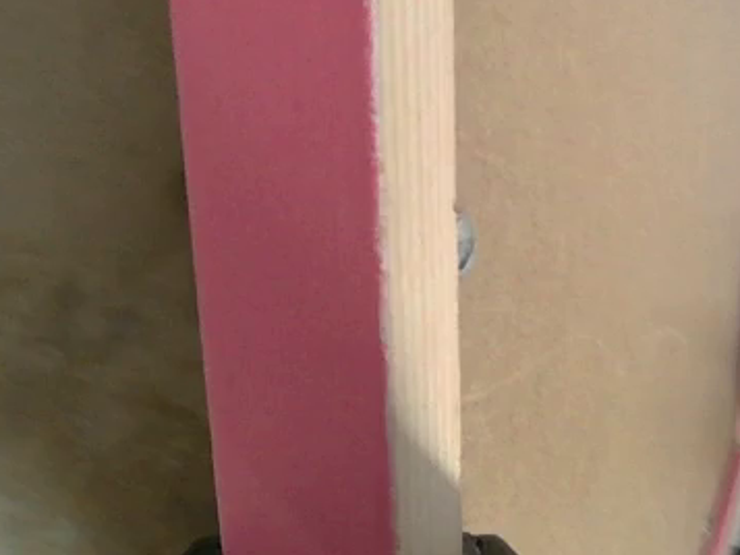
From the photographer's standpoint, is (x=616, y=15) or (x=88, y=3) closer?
(x=88, y=3)

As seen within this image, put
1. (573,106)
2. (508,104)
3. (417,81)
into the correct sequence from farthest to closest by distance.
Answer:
(573,106), (508,104), (417,81)

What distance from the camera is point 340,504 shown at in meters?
0.069

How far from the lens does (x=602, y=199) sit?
0.269m

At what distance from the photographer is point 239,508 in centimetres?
7.4

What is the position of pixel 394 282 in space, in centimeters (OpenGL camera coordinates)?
(0.2, 0.0, -6.5)

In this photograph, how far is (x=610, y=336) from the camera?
0.289 meters

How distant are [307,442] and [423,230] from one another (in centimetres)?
2.1

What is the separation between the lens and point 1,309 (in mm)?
110

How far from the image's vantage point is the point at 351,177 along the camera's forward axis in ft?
0.208

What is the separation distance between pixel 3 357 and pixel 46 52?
4.3cm

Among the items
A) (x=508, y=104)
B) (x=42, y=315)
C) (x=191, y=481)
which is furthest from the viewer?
(x=508, y=104)

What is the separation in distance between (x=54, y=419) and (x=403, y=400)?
72mm

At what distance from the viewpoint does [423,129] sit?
0.219ft

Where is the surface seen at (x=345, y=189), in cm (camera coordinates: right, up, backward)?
(-0.2, 0.7, -6.4)

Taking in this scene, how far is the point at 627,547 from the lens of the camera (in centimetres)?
32.9

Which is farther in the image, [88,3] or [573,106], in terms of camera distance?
[573,106]

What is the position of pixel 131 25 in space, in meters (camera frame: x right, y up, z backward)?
(-0.036, 0.038, -0.123)

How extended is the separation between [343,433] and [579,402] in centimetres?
21.4

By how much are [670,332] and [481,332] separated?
0.181 m

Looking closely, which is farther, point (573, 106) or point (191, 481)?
point (573, 106)

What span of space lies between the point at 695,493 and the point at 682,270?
135 mm

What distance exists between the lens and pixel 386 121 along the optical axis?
0.063 metres
